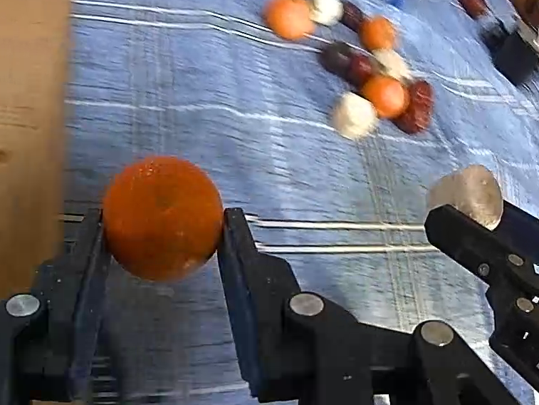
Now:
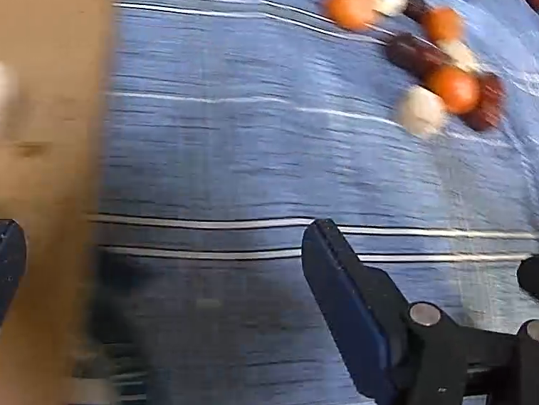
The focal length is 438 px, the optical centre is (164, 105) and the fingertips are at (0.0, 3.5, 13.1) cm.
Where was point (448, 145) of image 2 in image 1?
[379, 147]
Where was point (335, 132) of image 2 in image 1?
[273, 136]
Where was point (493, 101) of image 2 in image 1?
[422, 106]
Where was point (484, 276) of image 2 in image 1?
[414, 265]
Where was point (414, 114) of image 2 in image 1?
[347, 118]
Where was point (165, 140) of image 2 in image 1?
[117, 145]
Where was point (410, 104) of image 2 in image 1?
[343, 109]
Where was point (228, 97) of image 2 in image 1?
[175, 105]
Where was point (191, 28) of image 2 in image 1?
[141, 39]
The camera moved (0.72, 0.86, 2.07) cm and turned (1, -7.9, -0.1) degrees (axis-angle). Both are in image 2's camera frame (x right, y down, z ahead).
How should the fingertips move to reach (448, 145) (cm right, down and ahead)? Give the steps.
In image 1: (379, 147)
Lens distortion: too large to triangulate
Estimated depth ~ 23.3 cm
Right of the camera ~ 17.9 cm
Down from the camera ~ 2.5 cm
From the fingertips = (right, down, depth) - fingertips = (17.9, 2.5, 23.3) - (0.0, 3.5, 13.1) = (17.9, -1.0, 10.2) cm
Is that point where the fingertips would close? no
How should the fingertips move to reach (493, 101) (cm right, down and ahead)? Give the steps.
In image 1: (422, 106)
Lens distortion: too large to triangulate
Estimated depth ~ 22.9 cm
Right of the camera ~ 21.6 cm
Down from the camera ~ -0.2 cm
From the fingertips = (right, down, depth) - fingertips = (21.6, -0.2, 22.9) - (0.0, 3.5, 13.1) = (21.6, -3.7, 9.8) cm
Is that point where the fingertips would close? no
